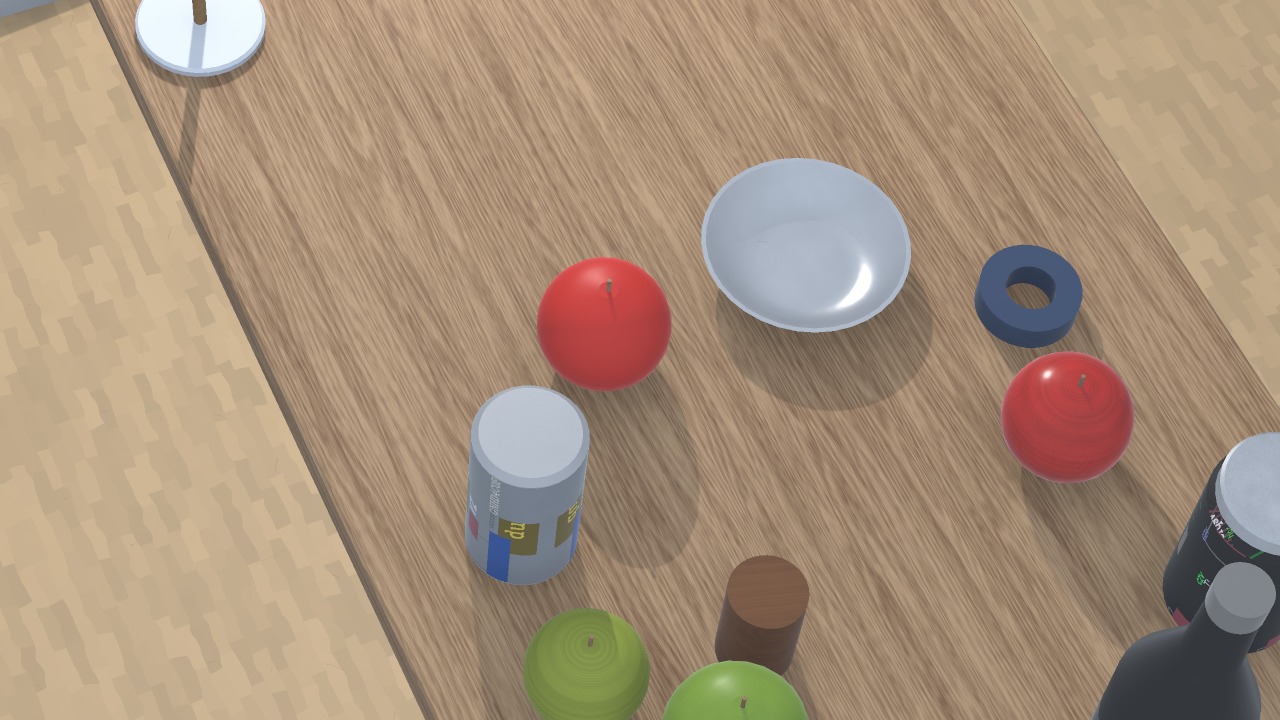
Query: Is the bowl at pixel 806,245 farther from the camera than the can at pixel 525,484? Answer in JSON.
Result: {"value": true}
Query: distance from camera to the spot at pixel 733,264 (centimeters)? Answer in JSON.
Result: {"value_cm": 182}
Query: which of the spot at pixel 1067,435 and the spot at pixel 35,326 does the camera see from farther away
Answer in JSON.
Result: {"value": "spot at pixel 35,326"}
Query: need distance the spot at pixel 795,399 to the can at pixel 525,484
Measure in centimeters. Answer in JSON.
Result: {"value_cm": 25}
